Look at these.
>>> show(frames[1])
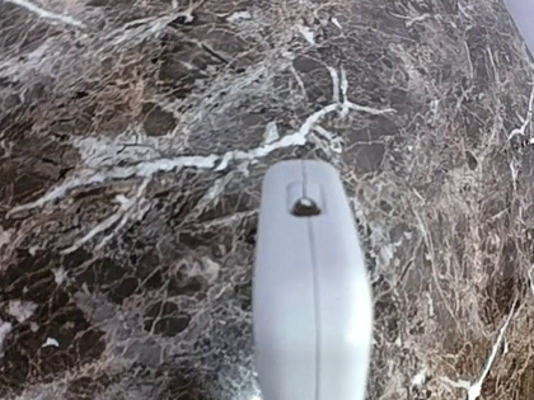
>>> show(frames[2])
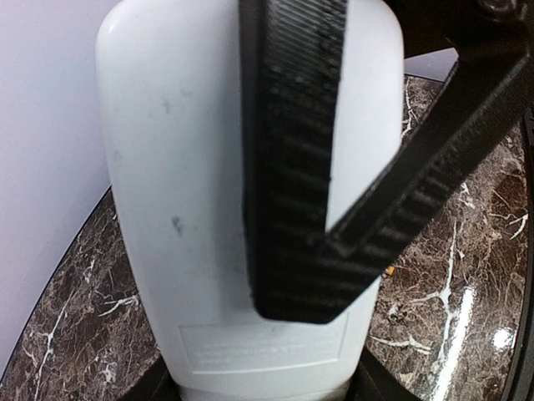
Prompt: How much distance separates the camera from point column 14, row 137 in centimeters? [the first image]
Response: About 15.0 centimetres.

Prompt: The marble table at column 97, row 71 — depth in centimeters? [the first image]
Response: About 17.4 centimetres.

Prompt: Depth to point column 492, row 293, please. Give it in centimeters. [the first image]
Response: About 29.9 centimetres.

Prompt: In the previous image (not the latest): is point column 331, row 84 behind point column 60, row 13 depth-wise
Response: Yes.

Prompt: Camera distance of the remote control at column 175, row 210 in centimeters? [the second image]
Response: About 4.7 centimetres.

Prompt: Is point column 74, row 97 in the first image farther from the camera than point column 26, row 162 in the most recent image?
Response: No.

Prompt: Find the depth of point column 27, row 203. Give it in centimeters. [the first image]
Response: About 14.9 centimetres.

